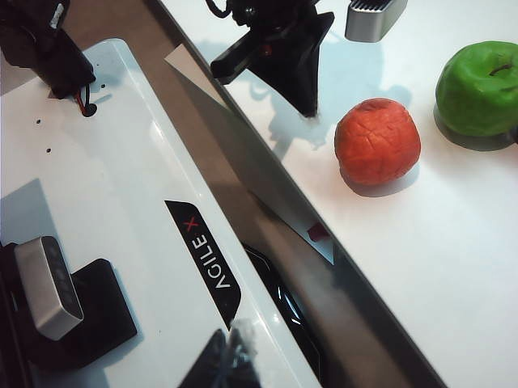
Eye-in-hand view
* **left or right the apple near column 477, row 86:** right
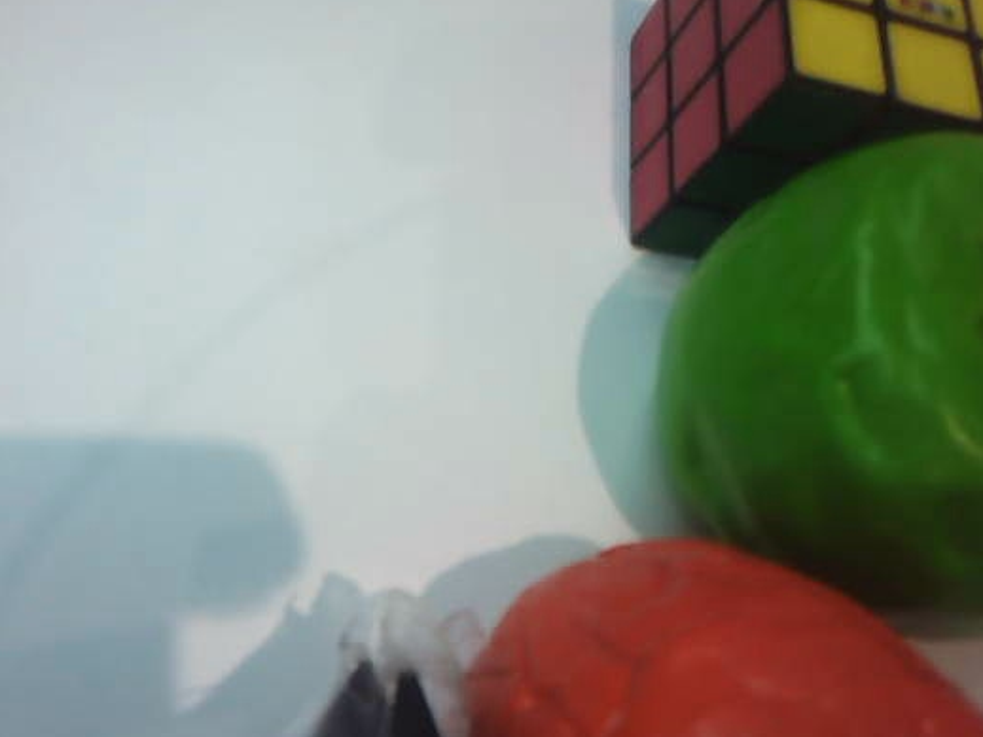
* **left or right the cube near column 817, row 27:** right
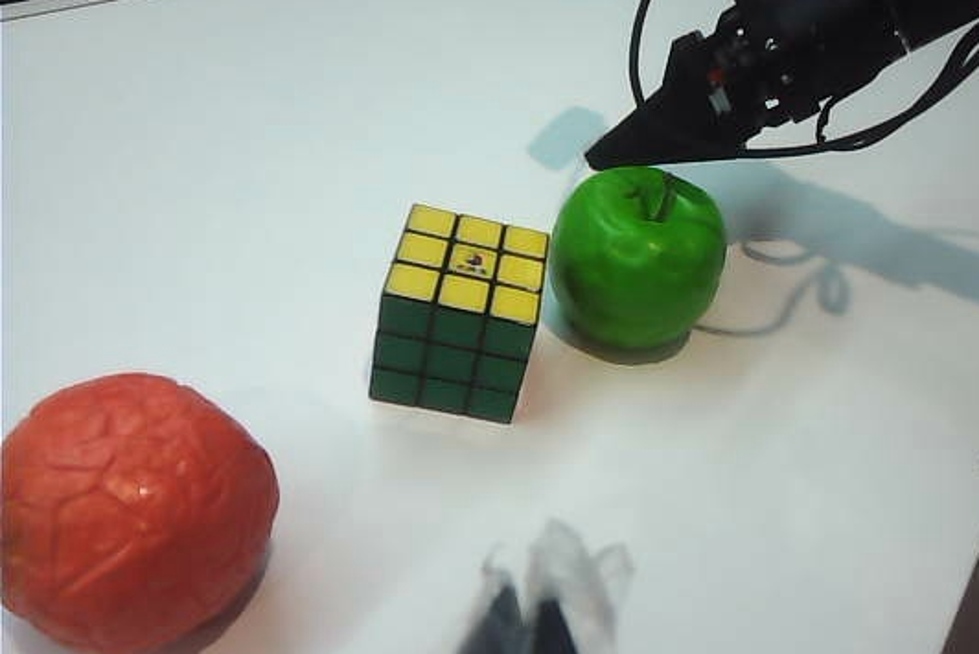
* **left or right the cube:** left
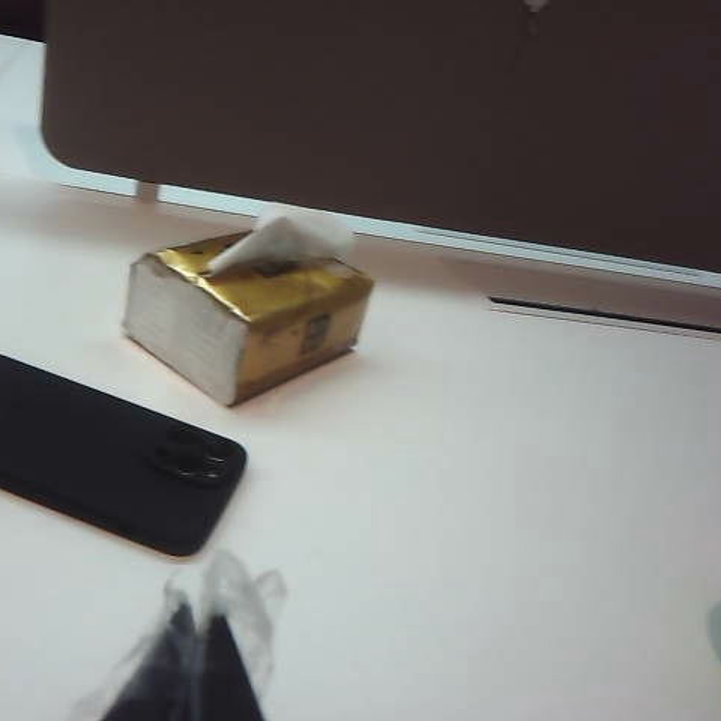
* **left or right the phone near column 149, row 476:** left
